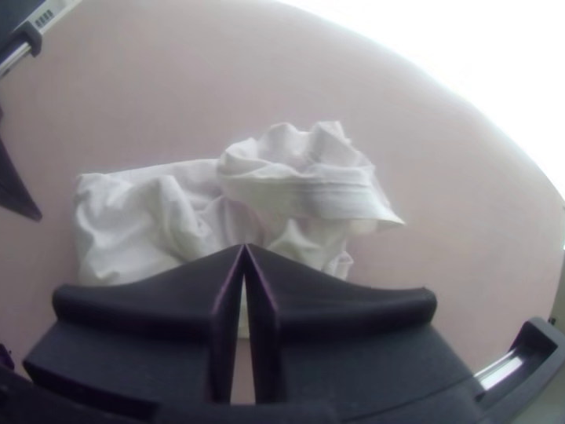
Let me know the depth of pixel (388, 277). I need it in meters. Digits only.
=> 0.246
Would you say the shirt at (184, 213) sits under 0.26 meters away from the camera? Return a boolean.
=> True
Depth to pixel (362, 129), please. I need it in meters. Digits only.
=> 0.288
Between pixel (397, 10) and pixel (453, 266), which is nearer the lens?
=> pixel (453, 266)
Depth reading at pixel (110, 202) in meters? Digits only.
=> 0.175
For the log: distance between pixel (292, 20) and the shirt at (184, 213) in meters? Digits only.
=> 0.353
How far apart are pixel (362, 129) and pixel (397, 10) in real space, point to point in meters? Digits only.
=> 0.298
